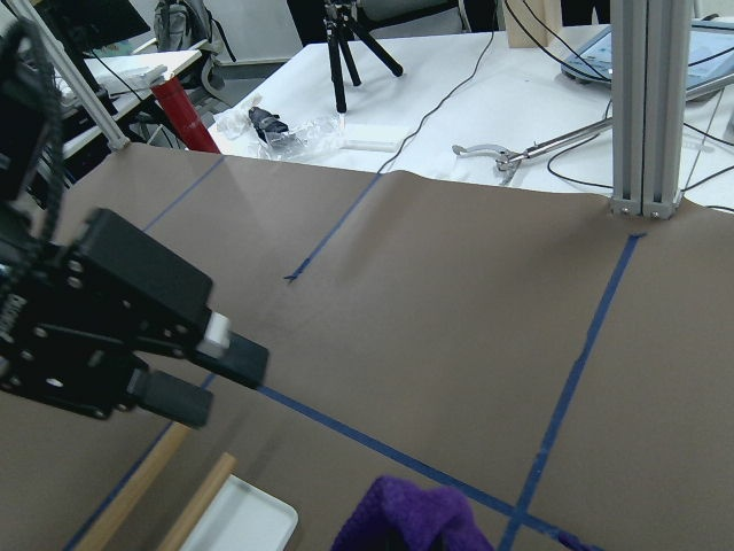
The point at (x=287, y=271) is more remote from the camera than the point at (x=349, y=462) by 24.4 cm.
A string stretched from the point at (x=663, y=502) to the point at (x=684, y=518) would measure 1.7 cm.
The distance from the camera to the point at (x=684, y=518) is 40.1 cm.
